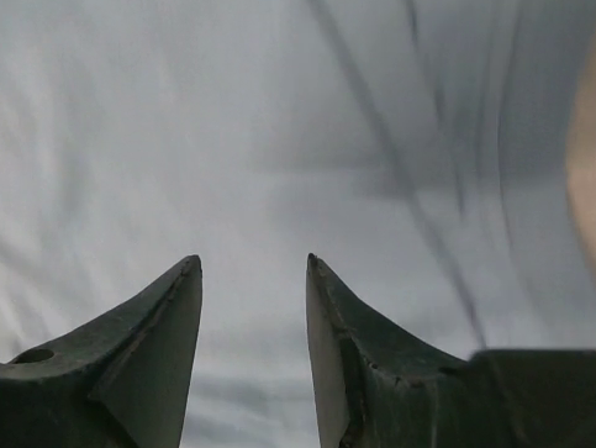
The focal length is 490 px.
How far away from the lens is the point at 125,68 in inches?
7.01

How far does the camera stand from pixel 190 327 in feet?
0.432

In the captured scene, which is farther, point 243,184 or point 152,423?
point 243,184

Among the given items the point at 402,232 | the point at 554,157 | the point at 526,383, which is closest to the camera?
the point at 526,383

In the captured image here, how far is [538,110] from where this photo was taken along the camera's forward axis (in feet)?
0.524

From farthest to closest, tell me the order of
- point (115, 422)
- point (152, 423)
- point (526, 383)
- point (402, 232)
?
point (402, 232) > point (152, 423) > point (115, 422) > point (526, 383)

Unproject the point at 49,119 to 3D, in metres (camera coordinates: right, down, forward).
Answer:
(-0.104, -0.044, 0.195)

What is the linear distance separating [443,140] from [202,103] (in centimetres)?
8.8

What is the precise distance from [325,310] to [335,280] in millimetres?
21

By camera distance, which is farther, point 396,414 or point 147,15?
point 147,15

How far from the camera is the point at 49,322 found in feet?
0.826

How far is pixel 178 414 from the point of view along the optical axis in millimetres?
116

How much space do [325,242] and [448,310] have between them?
5.8 cm

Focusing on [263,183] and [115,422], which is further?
[263,183]

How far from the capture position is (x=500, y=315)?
0.198 m

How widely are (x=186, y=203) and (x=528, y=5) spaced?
0.459ft

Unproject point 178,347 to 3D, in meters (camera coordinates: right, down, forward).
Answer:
(-0.028, 0.029, 0.114)

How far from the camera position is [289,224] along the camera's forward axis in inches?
7.74

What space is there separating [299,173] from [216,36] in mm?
58

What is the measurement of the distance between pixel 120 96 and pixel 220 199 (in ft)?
0.184

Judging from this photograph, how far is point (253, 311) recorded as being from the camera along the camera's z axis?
22.2 cm

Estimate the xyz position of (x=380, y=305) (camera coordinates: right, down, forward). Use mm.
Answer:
(34, 34, 207)

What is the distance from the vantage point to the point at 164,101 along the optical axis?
182 mm
